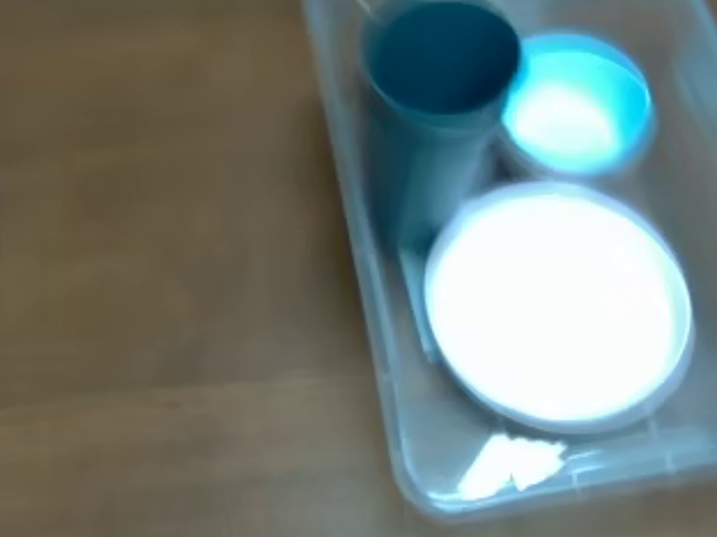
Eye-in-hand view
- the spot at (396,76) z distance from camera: 0.482 m
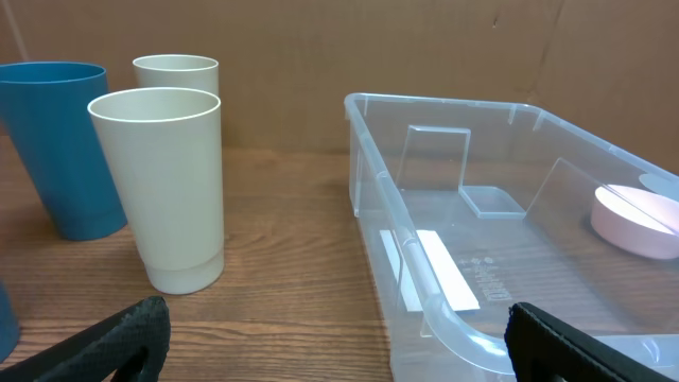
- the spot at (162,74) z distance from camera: 0.355 m
